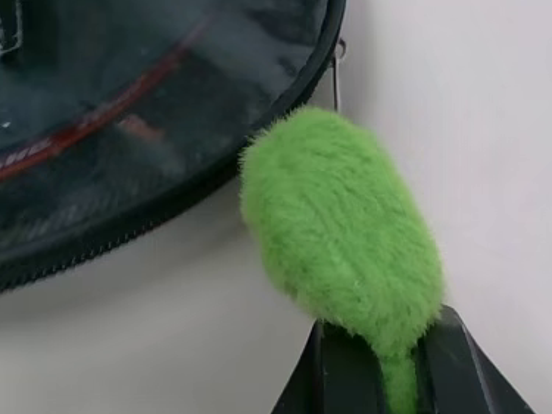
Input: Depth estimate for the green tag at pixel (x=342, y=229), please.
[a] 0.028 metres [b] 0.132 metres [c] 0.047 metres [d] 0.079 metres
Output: d
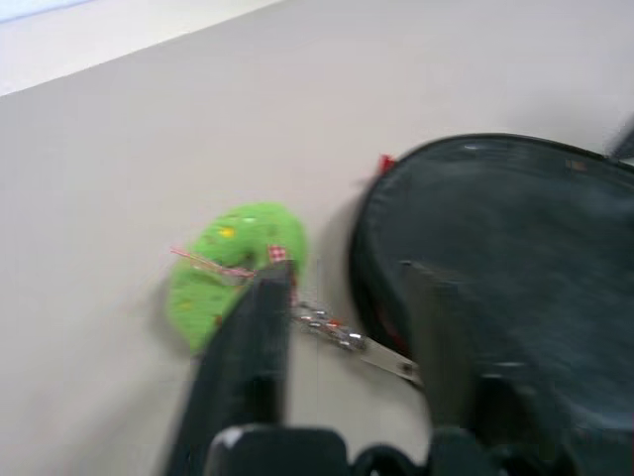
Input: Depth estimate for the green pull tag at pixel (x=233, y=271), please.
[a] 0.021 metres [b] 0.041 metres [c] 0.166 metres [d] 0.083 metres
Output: c
